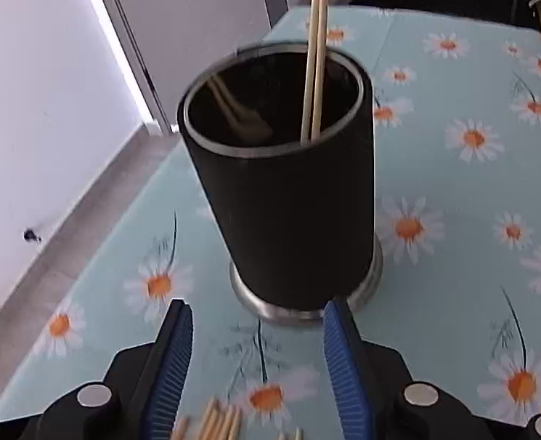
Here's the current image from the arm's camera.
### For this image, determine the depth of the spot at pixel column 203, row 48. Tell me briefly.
About 1482mm.

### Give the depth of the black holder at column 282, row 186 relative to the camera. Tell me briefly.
Somewhere near 216mm.

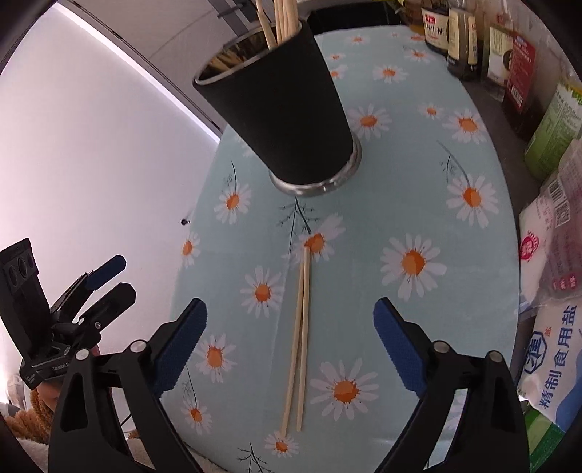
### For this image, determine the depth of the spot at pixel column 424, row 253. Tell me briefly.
About 177mm.

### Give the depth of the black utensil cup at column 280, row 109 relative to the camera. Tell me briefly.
Somewhere near 145mm.

